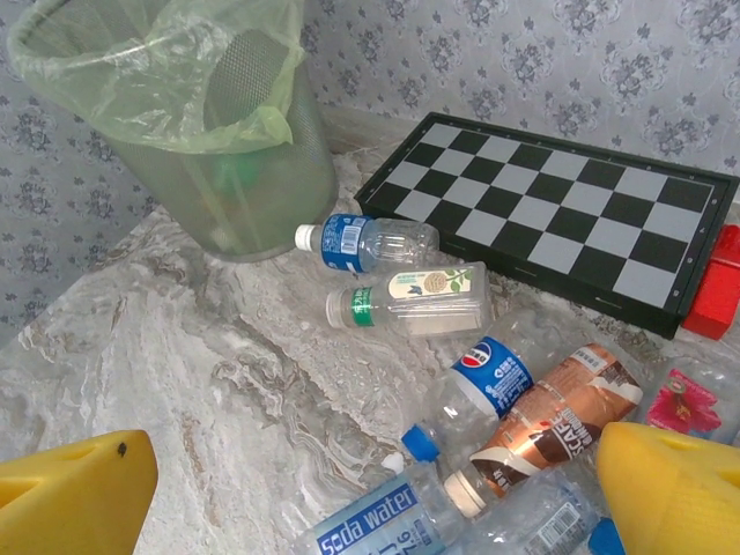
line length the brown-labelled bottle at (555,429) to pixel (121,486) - 31.3 centimetres
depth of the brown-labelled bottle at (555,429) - 32.8 centimetres
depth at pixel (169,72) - 34.1 centimetres
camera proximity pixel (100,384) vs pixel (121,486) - pixel (121,486)
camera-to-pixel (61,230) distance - 65.1 centimetres
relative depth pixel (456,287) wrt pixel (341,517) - 8.6 centimetres
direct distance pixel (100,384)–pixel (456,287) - 41.8 centimetres
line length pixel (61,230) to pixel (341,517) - 59.1 centimetres
